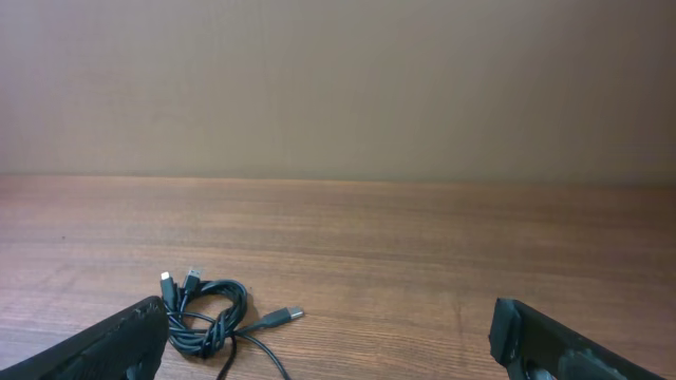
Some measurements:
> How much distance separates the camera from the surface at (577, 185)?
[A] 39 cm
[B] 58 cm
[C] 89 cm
B
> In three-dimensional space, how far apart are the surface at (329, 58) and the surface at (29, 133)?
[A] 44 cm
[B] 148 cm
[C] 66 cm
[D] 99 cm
C
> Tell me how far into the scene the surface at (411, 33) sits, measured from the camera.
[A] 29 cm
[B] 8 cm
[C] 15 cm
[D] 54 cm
D
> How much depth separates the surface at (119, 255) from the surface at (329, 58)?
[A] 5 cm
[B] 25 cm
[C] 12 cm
C
